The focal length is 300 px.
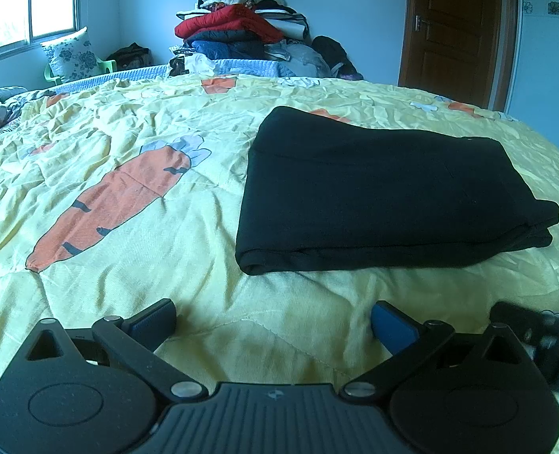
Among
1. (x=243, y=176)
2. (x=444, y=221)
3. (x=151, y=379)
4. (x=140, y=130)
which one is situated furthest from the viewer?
(x=140, y=130)

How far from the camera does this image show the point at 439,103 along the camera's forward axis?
552mm

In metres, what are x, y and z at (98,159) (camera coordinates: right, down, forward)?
(-0.207, -0.079, 0.287)

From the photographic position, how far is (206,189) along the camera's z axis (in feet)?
0.76

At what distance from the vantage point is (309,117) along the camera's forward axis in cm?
29.5

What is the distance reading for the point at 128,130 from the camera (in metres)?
0.35

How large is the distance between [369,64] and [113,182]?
7.900 ft

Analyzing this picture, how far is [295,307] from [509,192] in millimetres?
219

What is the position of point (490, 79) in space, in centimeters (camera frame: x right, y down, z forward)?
(179.4, -126.7, 178.5)

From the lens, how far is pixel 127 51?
80.84 inches

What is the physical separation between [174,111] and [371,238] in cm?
39.7

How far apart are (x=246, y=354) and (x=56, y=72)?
2311 millimetres

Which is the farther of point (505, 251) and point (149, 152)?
point (149, 152)

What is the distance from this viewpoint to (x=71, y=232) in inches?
7.31

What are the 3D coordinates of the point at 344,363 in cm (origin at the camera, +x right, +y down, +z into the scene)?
(2.9, 6.0, 11.9)

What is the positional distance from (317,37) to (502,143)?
6.894 ft

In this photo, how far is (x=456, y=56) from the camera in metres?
1.79

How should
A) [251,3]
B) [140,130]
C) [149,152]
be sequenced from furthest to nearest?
[251,3], [140,130], [149,152]

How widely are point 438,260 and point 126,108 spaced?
50.8 centimetres

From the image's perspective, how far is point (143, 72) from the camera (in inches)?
34.62

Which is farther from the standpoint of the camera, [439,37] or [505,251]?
[439,37]

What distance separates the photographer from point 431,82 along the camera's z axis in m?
1.99

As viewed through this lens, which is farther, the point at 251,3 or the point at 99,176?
the point at 251,3
